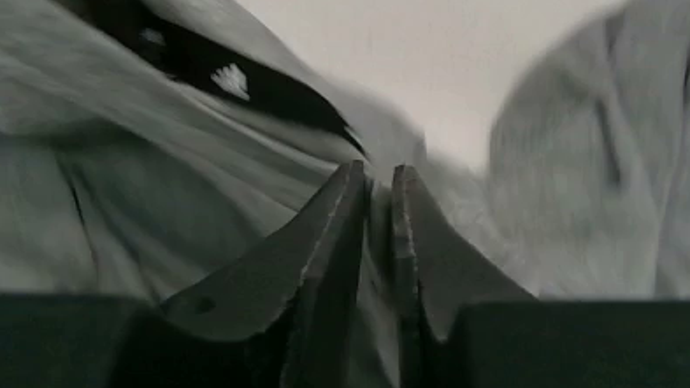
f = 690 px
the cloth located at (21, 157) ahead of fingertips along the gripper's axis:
74 mm
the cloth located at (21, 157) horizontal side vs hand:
left
